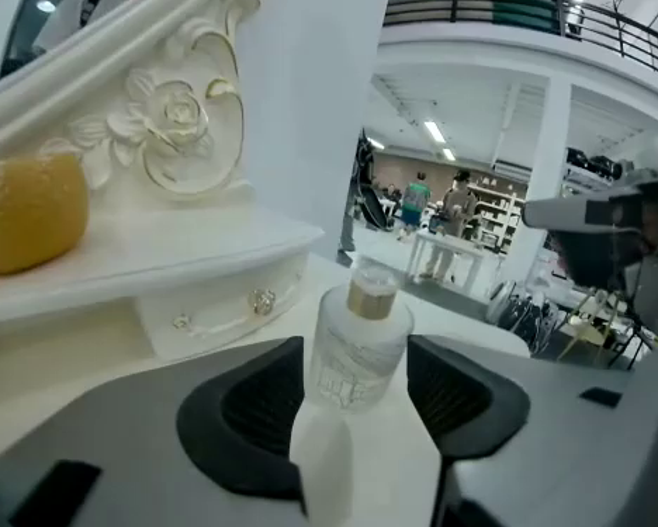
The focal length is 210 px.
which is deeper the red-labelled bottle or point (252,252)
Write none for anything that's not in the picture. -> none
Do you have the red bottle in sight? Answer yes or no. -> no
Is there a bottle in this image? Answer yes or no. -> yes
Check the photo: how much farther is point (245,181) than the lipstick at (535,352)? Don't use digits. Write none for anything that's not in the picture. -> none
